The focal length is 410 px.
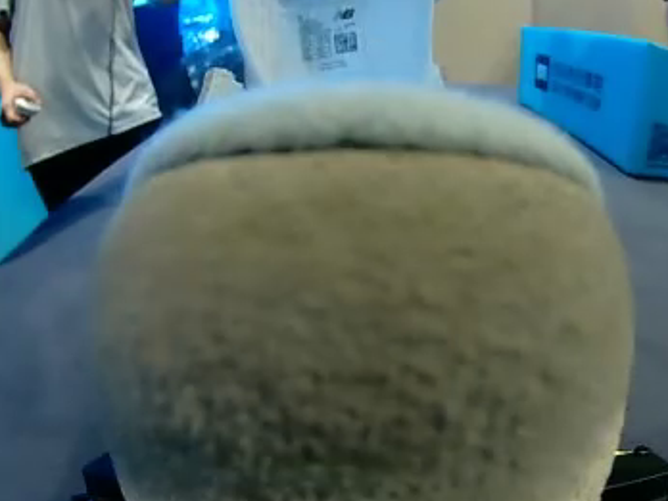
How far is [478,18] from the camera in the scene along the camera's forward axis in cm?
157.9

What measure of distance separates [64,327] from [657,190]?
496mm

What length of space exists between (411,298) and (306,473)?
0.93 inches

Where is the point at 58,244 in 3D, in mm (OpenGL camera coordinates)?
(-261, 11, -317)

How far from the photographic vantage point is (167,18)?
69.63 inches

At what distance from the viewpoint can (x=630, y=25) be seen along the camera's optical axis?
1.451 m

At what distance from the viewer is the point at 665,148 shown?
0.979ft

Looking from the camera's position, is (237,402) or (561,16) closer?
(237,402)

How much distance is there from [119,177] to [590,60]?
0.590m

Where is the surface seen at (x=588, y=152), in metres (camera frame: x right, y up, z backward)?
(0.283, 0.118, -0.383)

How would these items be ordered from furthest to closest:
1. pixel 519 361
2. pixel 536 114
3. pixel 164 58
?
pixel 164 58, pixel 536 114, pixel 519 361

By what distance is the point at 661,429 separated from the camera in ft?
0.354

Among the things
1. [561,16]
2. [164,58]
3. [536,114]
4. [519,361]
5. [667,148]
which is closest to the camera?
[519,361]

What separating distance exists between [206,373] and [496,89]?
2.849ft

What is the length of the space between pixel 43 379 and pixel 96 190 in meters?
0.325

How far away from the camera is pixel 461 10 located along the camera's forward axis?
1559 millimetres

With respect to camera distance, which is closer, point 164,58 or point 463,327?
point 463,327

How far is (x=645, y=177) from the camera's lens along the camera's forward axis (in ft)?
1.053

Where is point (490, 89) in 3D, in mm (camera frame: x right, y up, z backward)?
(313, 341, -745)

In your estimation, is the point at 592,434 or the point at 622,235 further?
the point at 622,235

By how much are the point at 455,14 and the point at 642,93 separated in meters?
1.606

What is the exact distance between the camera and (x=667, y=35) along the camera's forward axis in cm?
142.1

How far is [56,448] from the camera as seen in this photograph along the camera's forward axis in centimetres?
13.5
